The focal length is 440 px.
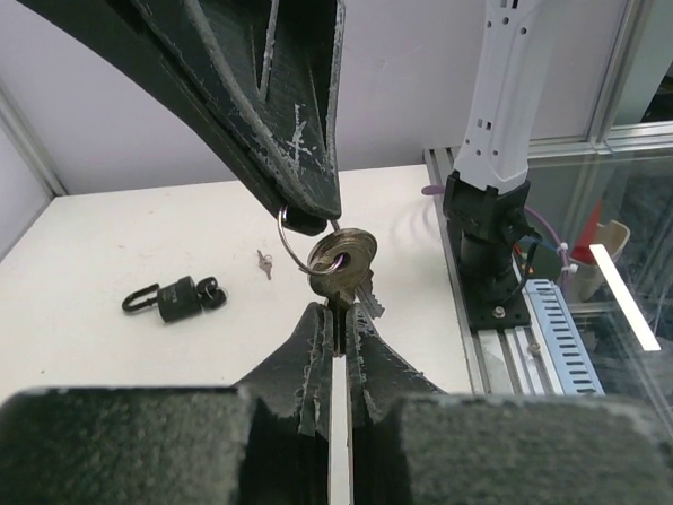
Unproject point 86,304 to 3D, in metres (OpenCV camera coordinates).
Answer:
(-0.351, 0.073, 0.618)

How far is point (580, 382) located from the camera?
44.6cm

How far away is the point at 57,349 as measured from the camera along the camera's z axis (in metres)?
0.56

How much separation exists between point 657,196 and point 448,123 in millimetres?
339

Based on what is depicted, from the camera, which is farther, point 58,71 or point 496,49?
point 58,71

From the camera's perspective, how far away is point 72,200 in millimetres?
830

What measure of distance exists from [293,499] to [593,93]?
849mm

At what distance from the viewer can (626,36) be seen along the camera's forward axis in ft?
2.15

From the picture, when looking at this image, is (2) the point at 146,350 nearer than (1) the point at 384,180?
Yes

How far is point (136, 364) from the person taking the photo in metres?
0.53

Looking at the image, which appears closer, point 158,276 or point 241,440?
point 241,440

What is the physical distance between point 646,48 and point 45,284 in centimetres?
99.9

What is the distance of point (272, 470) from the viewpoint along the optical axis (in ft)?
0.16

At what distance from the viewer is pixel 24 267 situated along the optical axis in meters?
0.70

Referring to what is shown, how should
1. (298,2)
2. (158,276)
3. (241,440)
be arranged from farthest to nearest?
(158,276), (298,2), (241,440)

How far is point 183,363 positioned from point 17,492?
1.742 ft

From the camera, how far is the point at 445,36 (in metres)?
0.68

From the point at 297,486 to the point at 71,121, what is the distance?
907 millimetres

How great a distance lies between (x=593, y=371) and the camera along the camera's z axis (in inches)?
17.81

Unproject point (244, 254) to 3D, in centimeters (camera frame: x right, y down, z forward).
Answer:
(-13.5, 0.3, 65.3)

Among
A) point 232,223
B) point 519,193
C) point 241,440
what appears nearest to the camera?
point 241,440

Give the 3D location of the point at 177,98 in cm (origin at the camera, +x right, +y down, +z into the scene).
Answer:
(-4.2, -4.0, 11.7)

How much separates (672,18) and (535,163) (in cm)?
27.7
